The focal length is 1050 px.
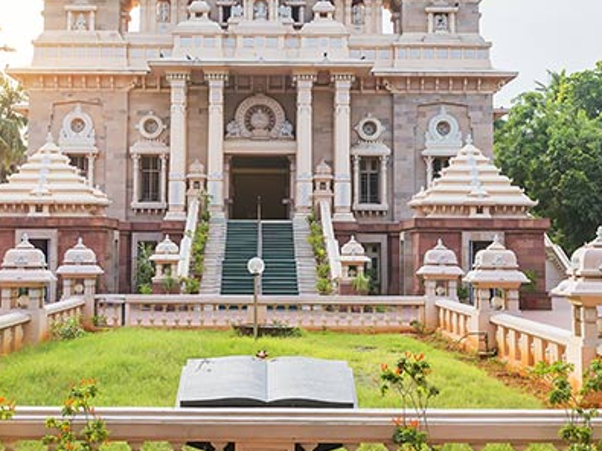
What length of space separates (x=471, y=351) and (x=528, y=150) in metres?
33.4

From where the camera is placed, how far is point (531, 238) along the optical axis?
95.0 feet

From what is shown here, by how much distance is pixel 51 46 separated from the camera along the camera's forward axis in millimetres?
37544

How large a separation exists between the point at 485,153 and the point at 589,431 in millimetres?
30412

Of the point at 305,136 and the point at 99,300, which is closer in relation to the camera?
the point at 99,300

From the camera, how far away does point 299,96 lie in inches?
1402

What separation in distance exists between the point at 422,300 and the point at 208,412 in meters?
15.4

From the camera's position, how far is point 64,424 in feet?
23.4

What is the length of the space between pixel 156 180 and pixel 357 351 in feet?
70.6

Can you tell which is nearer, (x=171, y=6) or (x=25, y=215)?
(x=25, y=215)

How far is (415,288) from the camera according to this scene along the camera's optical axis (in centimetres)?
2996

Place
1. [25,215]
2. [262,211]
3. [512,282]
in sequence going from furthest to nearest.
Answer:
[262,211] → [25,215] → [512,282]

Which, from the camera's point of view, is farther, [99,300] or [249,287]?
[249,287]

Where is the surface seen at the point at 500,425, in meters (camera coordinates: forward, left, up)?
(7.46, -1.37, -1.37)

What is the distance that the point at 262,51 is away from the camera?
35.8 metres

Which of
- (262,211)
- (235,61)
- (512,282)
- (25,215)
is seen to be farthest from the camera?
(262,211)

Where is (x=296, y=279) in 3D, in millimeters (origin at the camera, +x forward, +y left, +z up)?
(28588, 136, -1435)

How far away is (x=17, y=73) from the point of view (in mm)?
37208

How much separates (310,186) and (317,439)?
28109 mm

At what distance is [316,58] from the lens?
116 ft

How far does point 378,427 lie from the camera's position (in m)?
7.37

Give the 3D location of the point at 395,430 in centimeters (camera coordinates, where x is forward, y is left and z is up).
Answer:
(722, -63, -136)

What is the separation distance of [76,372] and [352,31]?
28137 mm
